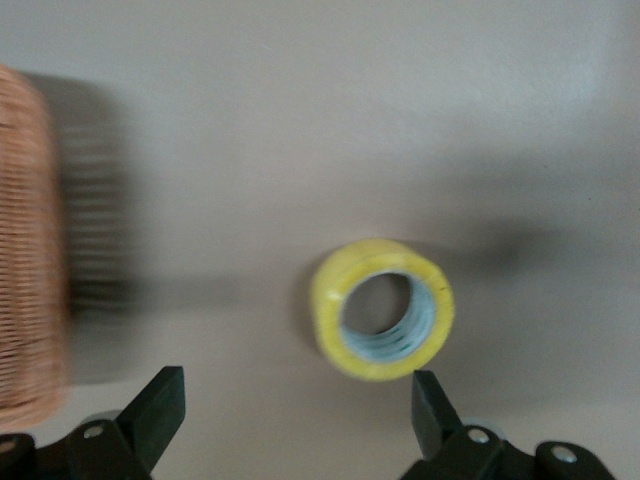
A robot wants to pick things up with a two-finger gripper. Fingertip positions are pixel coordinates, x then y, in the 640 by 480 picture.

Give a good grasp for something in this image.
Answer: [[314, 348], [353, 321]]

